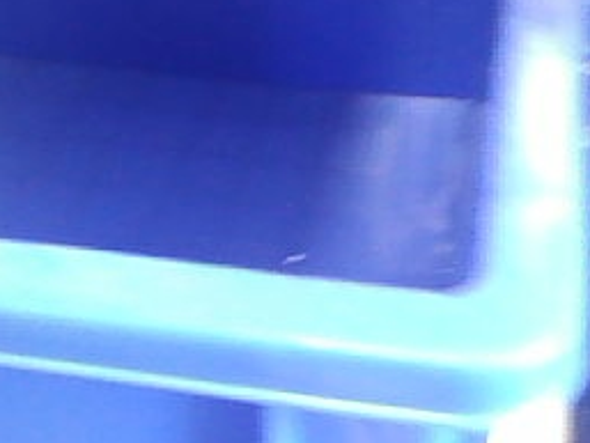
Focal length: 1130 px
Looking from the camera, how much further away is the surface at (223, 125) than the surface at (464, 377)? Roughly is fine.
33cm
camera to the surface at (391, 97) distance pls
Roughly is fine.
52cm
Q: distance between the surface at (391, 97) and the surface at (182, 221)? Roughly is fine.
12cm
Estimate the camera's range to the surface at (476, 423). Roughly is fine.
19cm
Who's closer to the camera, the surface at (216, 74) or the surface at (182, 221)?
the surface at (182, 221)
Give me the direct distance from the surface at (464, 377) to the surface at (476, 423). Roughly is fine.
1cm
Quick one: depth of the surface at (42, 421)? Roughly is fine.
22cm
